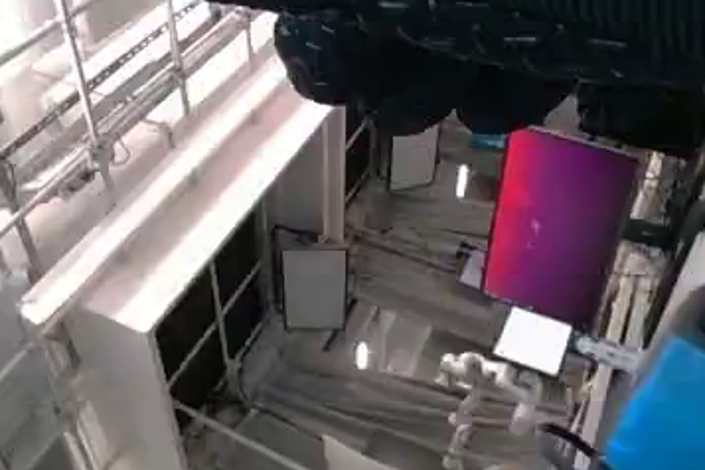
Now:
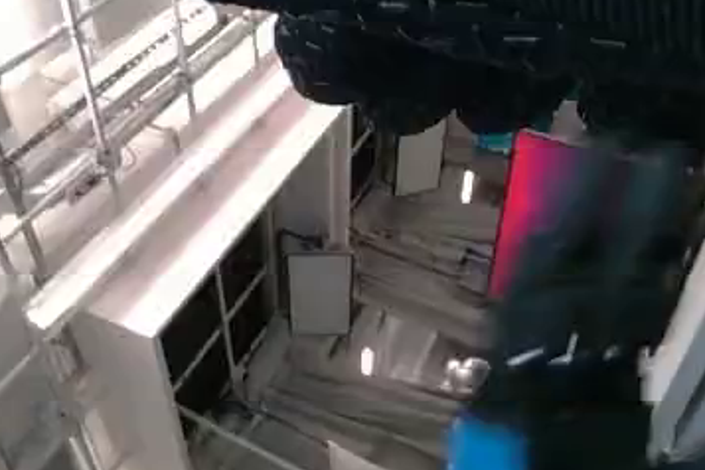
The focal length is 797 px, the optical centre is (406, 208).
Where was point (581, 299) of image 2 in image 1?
moved
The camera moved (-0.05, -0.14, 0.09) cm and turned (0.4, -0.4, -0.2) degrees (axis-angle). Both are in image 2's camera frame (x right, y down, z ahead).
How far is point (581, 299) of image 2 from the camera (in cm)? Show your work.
In image 1: it moved, so can't triangulate
Depth by eye ≈ 22.2 cm
